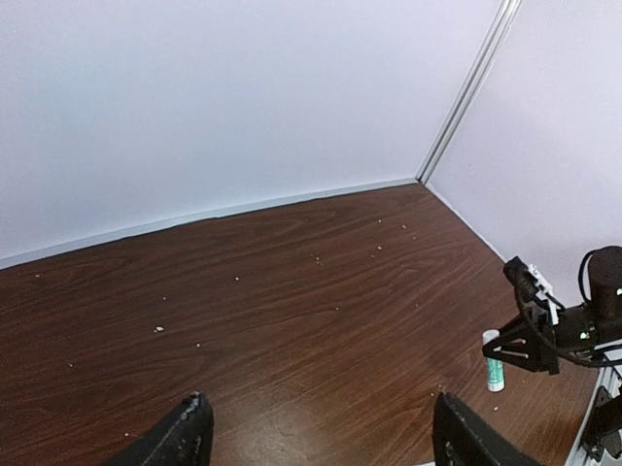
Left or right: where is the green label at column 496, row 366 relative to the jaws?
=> right
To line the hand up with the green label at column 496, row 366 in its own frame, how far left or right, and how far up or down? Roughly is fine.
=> 0.23m right / 0.22m down
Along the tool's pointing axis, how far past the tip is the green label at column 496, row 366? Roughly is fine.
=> 0.21m
